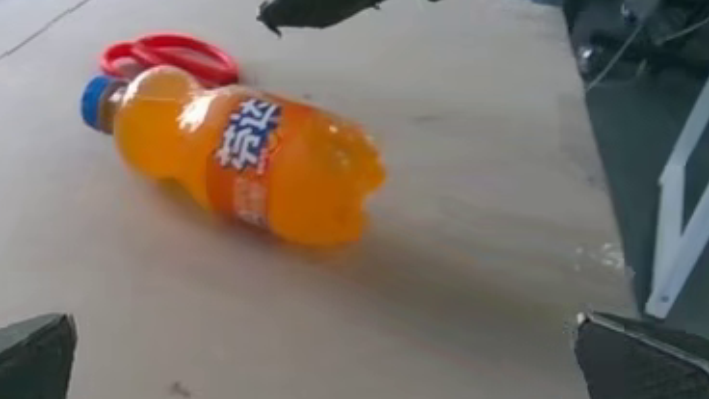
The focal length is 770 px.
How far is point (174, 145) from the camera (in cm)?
33.7
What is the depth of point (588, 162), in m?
0.446
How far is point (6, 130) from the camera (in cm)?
42.0
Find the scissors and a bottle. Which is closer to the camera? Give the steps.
Scissors: at (180, 51), depth ≈ 49.0 cm
Bottle: at (278, 166), depth ≈ 30.9 cm
Comparison: 30.9 < 49.0
Closer to the camera: bottle
